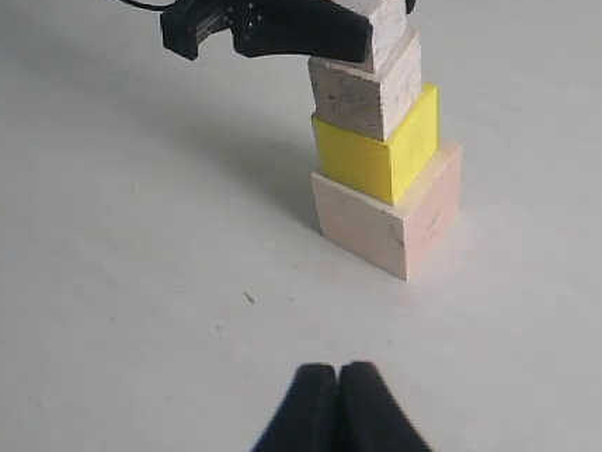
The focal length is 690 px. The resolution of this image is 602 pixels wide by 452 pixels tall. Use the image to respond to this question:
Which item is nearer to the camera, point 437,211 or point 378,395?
point 378,395

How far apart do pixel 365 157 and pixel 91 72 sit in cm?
39.8

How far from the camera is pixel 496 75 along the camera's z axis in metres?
0.632

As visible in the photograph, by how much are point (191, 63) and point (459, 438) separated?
0.454m

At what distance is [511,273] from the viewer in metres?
0.509

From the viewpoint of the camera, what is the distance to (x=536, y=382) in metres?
0.457

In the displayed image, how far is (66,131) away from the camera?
26.61 inches

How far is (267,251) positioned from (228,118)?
0.162 m

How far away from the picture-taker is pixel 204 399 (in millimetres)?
490

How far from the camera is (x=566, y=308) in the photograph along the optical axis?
486mm

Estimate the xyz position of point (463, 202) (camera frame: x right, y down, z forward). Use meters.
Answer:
(0.132, -0.019, 0.554)

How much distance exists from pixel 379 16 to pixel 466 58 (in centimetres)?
31.2

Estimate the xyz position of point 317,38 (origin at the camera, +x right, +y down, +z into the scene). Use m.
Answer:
(0.009, -0.099, 0.365)

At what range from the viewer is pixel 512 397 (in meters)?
0.454

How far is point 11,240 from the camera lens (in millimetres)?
605

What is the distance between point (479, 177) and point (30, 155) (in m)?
0.414

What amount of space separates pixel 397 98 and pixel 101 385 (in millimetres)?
295

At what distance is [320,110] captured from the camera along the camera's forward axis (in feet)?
1.418

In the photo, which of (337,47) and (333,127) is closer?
(337,47)

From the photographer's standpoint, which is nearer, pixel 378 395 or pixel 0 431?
pixel 378 395

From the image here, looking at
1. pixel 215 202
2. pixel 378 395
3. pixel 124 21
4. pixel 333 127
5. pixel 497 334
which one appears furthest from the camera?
pixel 124 21

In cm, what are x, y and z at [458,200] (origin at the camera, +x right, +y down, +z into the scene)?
(12.3, -2.0, 53.6)

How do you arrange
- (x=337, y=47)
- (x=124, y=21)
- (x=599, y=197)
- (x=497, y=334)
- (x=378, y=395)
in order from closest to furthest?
(x=378, y=395)
(x=337, y=47)
(x=497, y=334)
(x=599, y=197)
(x=124, y=21)
